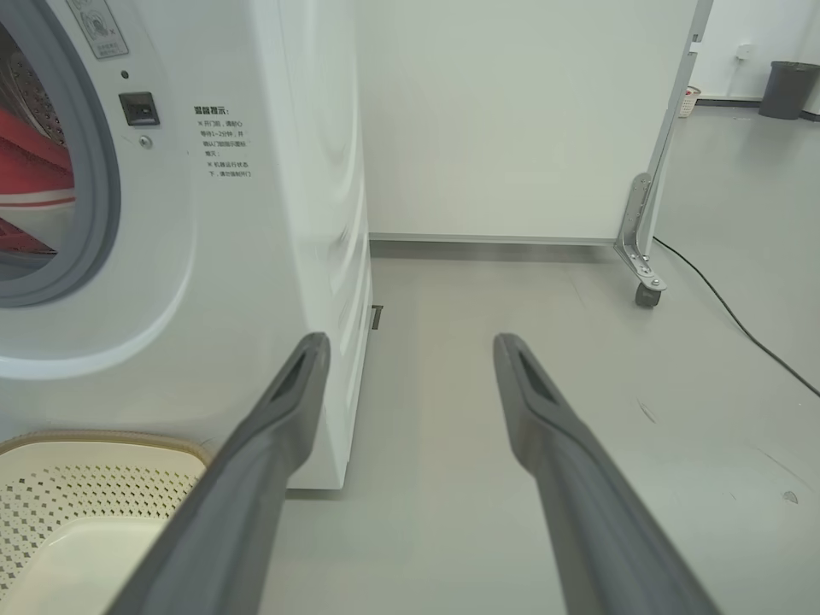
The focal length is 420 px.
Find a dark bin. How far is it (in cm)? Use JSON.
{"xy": [787, 85], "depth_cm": 204.3}
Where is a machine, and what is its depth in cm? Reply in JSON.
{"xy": [258, 256], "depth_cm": 31.7}
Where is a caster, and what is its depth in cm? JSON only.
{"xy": [641, 290], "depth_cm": 85.2}
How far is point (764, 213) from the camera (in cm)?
124.8
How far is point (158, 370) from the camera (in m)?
0.393
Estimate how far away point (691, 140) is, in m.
1.891
